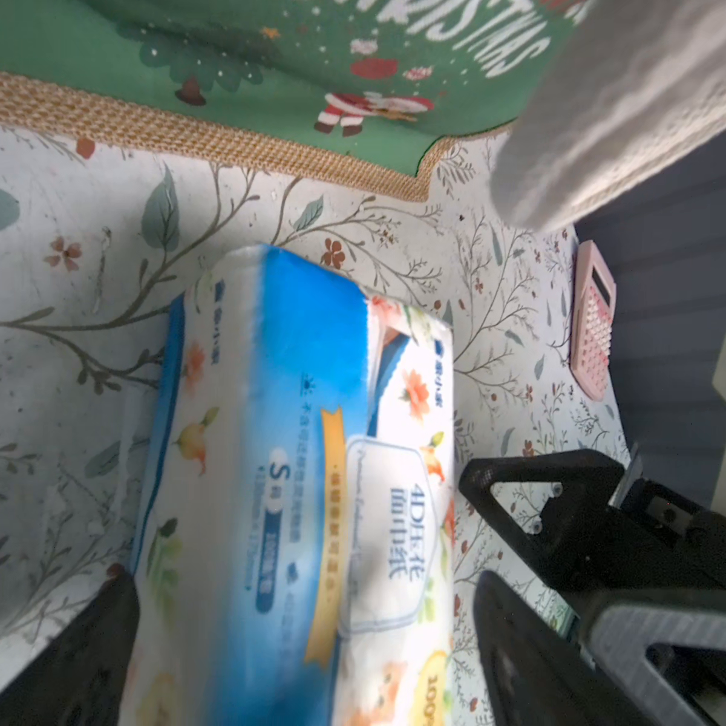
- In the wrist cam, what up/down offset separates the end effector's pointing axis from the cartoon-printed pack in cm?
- 1.7 cm up
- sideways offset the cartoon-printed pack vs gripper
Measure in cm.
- 0.2 cm to the left
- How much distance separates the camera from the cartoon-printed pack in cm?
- 8.8 cm
